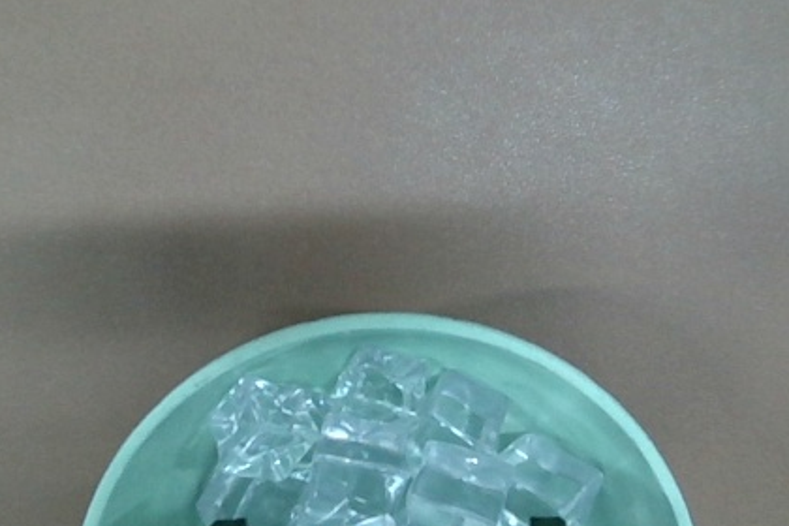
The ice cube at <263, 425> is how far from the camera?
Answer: 17.6 centimeters or so.
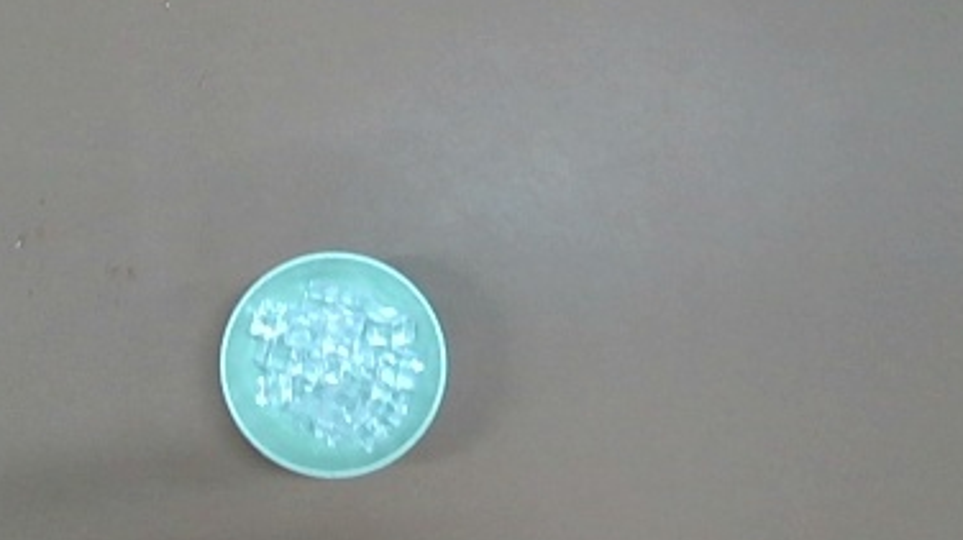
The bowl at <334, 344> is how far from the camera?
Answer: 61.7 centimeters or so.
